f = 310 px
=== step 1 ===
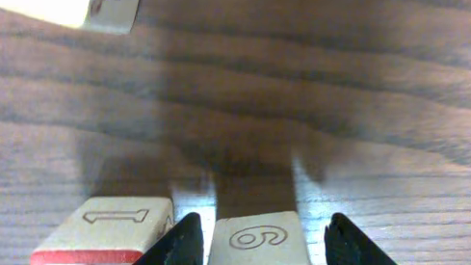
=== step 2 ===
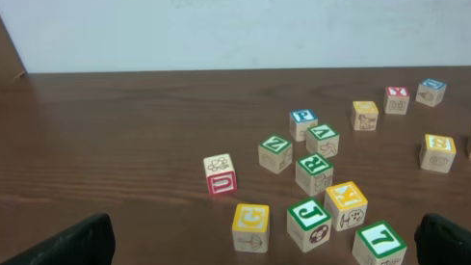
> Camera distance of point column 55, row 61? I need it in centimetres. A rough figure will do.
67
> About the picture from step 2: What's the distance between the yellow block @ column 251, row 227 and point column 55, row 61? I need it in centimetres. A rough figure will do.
60
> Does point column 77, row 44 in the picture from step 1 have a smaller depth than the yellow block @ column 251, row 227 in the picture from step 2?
Yes.
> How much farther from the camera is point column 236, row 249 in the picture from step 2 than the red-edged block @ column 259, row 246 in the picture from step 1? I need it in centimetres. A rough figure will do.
20
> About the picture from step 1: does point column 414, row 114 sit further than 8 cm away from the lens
Yes.
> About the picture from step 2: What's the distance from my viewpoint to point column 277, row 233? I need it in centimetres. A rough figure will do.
30
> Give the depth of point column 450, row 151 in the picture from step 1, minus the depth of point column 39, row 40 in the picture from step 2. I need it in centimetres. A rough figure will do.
-55
